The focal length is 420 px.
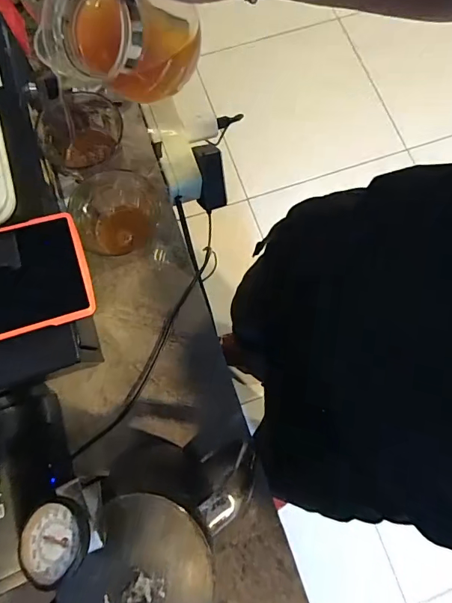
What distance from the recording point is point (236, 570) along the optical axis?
390mm

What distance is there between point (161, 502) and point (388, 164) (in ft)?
4.45

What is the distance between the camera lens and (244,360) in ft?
3.98

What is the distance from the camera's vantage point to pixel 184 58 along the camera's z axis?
32.3 cm

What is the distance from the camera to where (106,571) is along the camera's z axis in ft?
0.84

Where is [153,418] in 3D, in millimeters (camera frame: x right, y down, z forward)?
(-69, 102, 403)

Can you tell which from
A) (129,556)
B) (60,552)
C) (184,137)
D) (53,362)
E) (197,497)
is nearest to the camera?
(60,552)

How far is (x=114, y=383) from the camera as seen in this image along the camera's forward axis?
0.40m

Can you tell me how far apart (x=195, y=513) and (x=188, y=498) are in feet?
0.06

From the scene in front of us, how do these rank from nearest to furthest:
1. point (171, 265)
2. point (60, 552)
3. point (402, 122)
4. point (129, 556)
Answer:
point (60, 552), point (129, 556), point (171, 265), point (402, 122)

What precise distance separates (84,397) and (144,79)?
0.955ft

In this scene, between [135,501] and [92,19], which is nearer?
[135,501]

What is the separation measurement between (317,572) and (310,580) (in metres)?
0.03

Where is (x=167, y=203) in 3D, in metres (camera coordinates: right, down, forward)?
(-0.064, -0.107, 0.429)

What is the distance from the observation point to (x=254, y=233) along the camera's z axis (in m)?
1.35

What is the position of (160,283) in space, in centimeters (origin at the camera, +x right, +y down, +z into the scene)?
(-6.7, -2.1, 41.9)

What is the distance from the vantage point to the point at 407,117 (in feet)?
4.74

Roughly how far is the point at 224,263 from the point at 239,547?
1.02 metres

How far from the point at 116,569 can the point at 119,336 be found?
7.62 inches

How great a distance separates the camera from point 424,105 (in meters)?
1.41

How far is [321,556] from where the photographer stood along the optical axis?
4.109ft

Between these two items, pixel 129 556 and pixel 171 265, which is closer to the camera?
pixel 129 556
